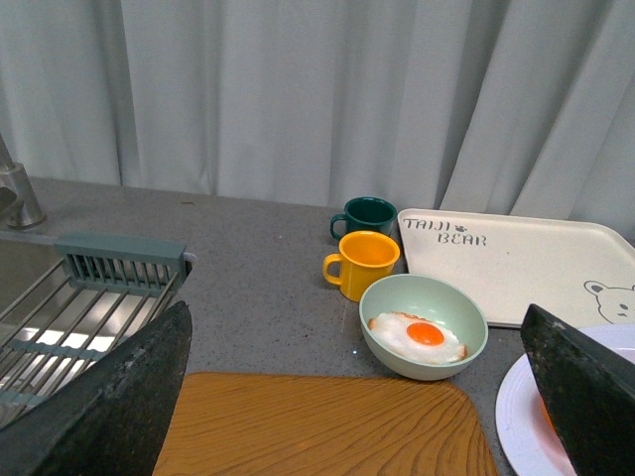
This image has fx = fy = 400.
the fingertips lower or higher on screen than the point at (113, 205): Lower.
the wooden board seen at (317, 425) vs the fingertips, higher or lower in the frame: Lower.
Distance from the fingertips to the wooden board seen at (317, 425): 29.1 cm.
